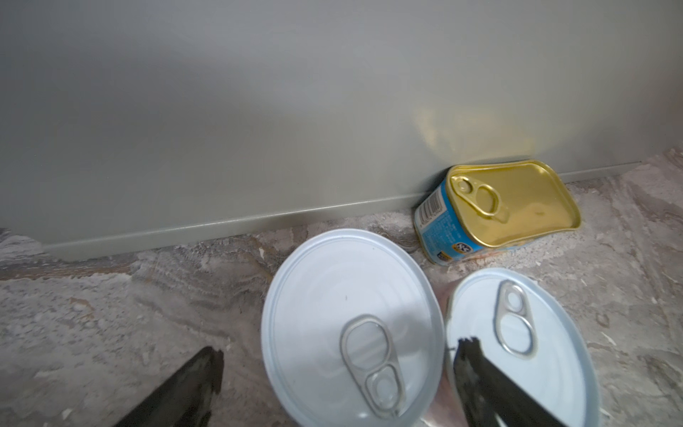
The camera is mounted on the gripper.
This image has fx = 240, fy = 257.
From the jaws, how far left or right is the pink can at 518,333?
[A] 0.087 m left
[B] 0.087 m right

B

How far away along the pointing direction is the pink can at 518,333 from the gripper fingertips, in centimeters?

1.5 cm.

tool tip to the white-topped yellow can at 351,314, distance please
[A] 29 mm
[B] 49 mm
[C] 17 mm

C

